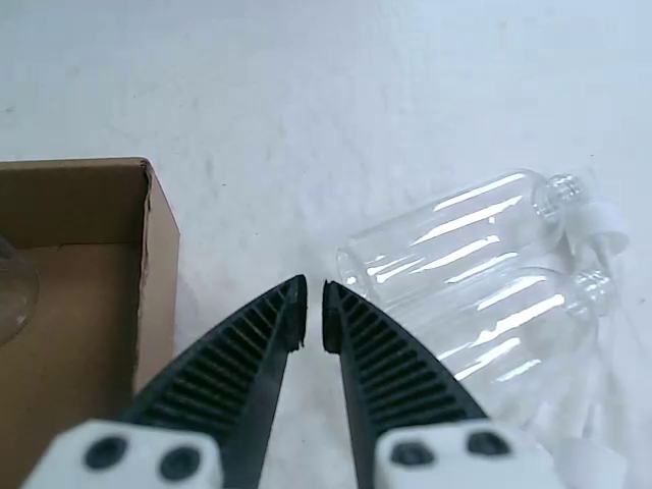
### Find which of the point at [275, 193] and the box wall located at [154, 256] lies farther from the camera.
The point at [275, 193].

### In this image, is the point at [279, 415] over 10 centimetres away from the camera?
Yes.

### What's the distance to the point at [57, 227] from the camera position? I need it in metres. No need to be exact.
0.19 metres.

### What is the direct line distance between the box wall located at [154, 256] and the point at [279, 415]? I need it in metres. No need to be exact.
0.08 metres.

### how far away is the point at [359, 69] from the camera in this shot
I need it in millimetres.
286 millimetres.

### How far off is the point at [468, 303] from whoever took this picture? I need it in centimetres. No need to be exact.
21 centimetres.

